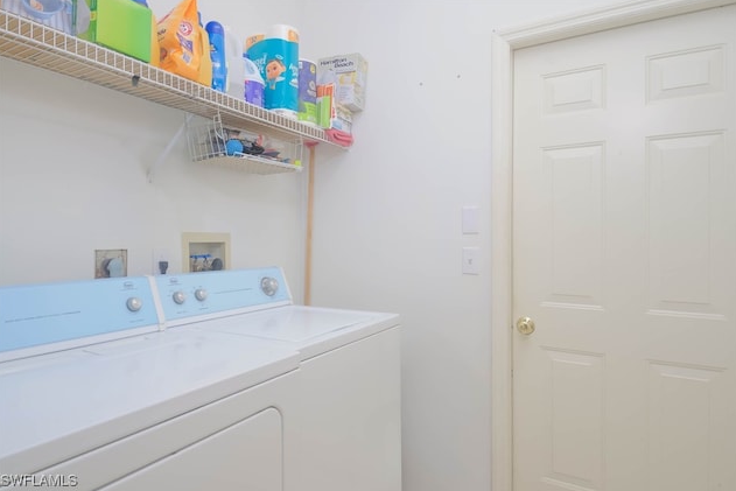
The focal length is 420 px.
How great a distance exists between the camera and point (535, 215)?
1774 millimetres

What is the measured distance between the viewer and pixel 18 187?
120 centimetres

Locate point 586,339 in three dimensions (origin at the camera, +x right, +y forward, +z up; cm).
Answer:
(87, 168, -38)

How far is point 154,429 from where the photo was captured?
0.71 meters

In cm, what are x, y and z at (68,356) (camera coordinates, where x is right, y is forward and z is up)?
(-69, 98, -25)

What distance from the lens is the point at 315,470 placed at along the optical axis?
1.14m

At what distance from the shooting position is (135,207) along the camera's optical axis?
4.88 feet

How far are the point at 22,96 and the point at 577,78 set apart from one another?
1903mm

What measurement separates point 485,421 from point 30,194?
1817 millimetres

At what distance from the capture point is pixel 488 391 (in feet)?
5.90

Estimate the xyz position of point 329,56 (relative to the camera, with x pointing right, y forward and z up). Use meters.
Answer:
(-0.20, 2.22, 0.99)

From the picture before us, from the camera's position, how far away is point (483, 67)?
1816 mm

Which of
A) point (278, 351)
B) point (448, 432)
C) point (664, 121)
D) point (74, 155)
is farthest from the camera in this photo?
point (448, 432)

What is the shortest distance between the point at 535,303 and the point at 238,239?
1315 millimetres

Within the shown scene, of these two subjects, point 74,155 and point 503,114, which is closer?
point 74,155

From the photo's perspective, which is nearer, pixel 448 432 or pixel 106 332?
pixel 106 332

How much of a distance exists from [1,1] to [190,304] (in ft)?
2.86

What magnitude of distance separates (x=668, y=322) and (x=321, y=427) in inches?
51.4

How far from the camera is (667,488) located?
60.9 inches

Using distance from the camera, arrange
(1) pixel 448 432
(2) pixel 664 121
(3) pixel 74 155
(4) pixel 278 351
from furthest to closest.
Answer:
(1) pixel 448 432 > (2) pixel 664 121 > (3) pixel 74 155 > (4) pixel 278 351

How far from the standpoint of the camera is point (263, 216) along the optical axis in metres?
2.04

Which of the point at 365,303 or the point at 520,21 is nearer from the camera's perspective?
the point at 520,21

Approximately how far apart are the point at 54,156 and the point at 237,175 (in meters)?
0.71
